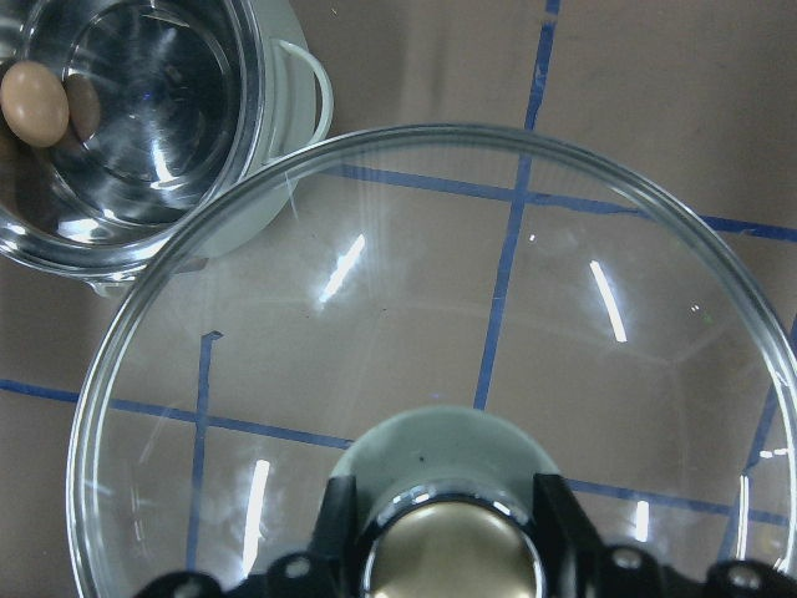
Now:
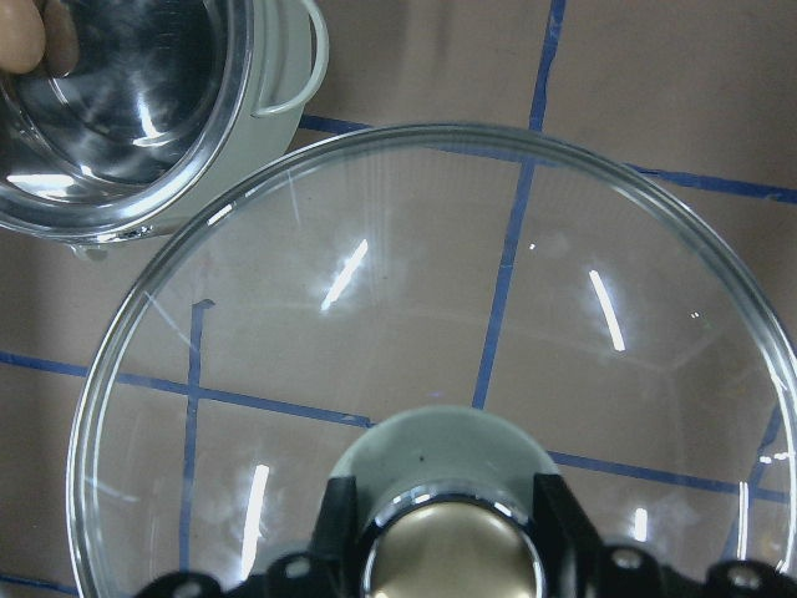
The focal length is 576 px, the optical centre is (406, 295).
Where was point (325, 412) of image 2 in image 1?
[329, 438]
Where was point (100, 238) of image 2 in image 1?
[119, 276]
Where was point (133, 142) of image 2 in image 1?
[151, 186]
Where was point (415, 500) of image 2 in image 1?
moved
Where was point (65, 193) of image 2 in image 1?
[90, 236]
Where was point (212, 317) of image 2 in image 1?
[219, 346]
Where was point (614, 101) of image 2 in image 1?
[597, 144]
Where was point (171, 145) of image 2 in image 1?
[186, 187]
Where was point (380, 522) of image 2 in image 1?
moved
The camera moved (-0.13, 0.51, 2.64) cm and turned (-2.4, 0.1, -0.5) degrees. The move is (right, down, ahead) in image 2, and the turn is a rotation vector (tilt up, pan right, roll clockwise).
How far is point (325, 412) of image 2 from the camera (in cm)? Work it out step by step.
In image 1: (329, 438)
Lens distortion: small
Corrected for the turn = (329, 438) rotated by (2.4, -0.1, 0.5) degrees = (328, 412)
Disparity in x = 328 - 325 = 3 px, too small to triangulate
Depth by eye ≈ 49.2 cm
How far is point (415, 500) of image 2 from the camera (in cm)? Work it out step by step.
In image 1: it moved, so can't triangulate
Depth by eye ≈ 13.2 cm
